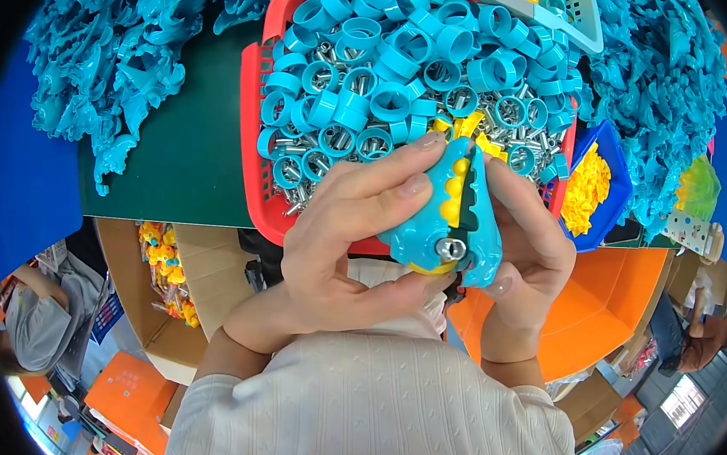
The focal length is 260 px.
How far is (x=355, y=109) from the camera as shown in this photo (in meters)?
0.156

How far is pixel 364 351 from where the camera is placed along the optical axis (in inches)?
8.04

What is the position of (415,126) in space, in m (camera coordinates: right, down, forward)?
(0.035, -0.068, 0.164)

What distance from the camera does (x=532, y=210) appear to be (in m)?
0.102

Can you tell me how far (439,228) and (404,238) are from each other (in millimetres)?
15

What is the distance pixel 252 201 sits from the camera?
7.64 inches

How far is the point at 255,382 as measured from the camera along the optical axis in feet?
0.535

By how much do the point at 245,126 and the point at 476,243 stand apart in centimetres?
16.7

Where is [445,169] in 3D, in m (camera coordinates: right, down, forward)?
(0.035, -0.025, 0.107)

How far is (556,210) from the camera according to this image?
8.13 inches

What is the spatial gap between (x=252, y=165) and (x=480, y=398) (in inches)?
10.34

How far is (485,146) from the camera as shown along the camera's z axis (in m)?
0.180

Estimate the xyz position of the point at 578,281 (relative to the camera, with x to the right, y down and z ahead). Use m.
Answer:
(0.887, 0.225, 0.791)

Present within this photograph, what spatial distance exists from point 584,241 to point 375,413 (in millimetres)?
319

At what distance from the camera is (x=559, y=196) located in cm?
20.4

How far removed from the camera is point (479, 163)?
0.099 metres
